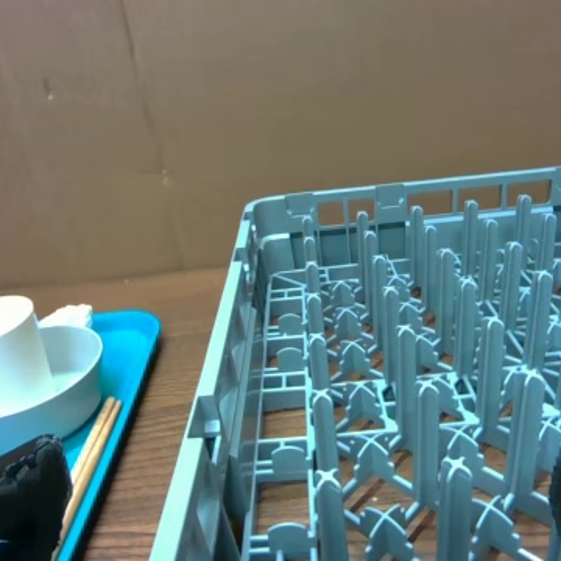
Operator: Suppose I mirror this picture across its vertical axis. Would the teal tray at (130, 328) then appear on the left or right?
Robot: right
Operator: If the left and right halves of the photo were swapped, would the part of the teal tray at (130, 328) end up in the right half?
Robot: yes
